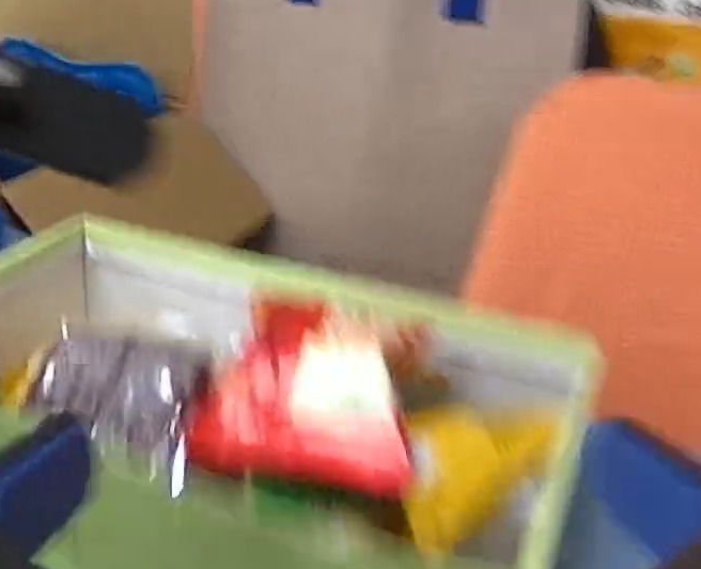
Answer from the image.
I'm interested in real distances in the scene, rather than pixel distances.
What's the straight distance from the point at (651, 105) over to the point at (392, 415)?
Somewhere around 47.8 cm.
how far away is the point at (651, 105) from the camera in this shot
Its depth is about 64.2 cm.
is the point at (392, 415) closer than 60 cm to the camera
yes
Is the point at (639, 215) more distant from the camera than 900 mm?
no
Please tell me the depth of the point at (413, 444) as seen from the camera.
Looks like 28.3 cm.
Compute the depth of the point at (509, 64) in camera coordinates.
Somewhere near 77.3 cm.
